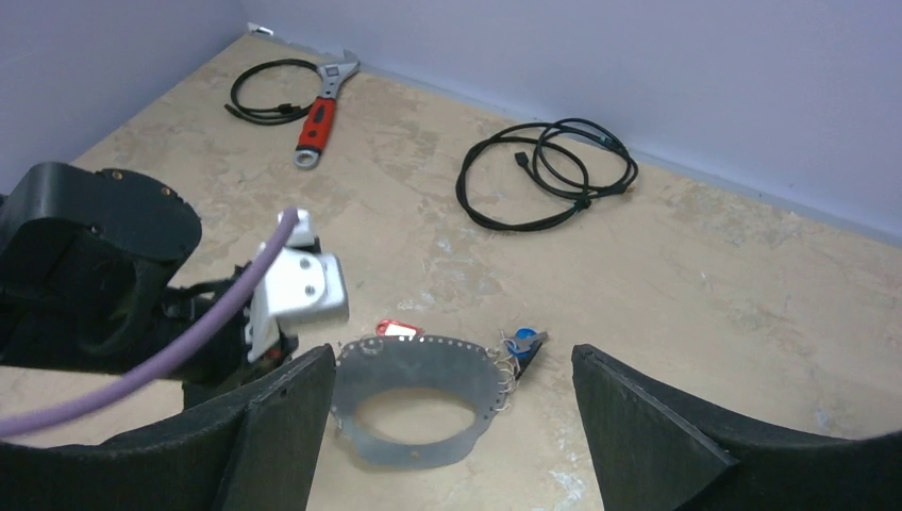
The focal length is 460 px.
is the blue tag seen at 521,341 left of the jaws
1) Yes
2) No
2
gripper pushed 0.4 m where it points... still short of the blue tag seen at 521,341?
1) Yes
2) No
2
